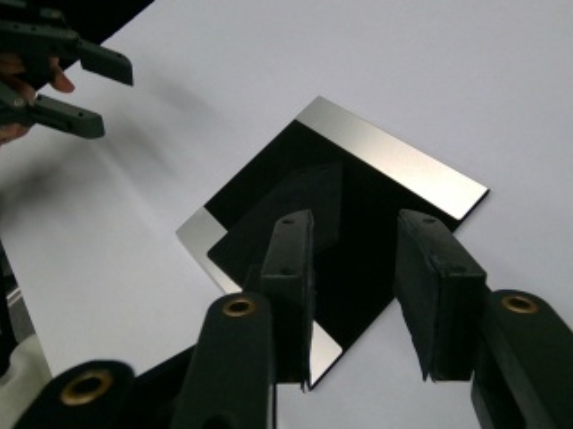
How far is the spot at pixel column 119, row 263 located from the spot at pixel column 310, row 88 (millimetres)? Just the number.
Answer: 210
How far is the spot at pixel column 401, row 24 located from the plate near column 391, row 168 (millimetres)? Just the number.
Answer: 155
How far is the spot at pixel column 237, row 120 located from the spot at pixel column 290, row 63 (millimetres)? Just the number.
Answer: 75
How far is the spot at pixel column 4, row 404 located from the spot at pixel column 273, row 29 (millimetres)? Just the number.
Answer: 384
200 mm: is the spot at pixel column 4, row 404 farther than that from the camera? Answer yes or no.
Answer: yes
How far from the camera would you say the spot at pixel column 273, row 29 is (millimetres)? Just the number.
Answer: 394
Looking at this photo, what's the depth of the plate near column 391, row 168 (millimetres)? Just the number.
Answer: 260
